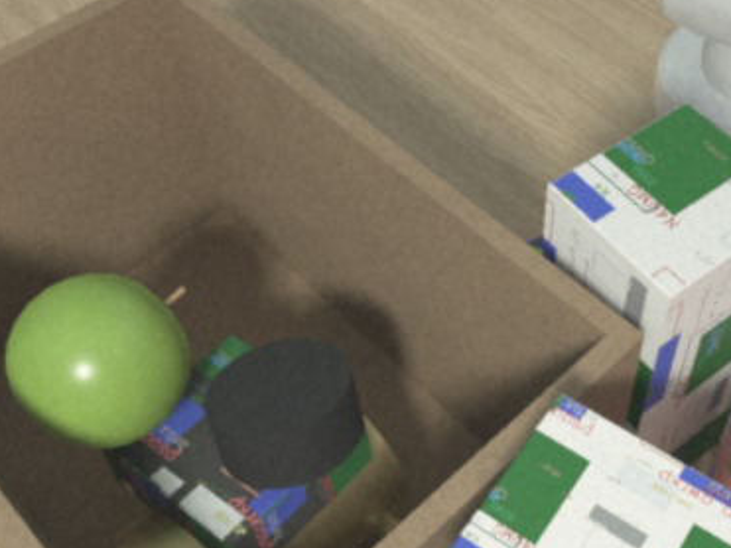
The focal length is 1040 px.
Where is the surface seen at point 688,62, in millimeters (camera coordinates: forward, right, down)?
(635, 206, -135)

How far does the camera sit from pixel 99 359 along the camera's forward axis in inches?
15.81

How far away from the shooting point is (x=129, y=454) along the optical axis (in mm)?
444

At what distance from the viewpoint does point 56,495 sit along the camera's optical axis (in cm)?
53.3

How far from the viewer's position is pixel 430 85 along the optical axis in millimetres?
690

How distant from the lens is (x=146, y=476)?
434mm

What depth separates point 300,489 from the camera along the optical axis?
0.425 m

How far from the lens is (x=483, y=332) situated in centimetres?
44.5

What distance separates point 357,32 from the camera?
728mm

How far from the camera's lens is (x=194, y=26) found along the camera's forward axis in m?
0.499
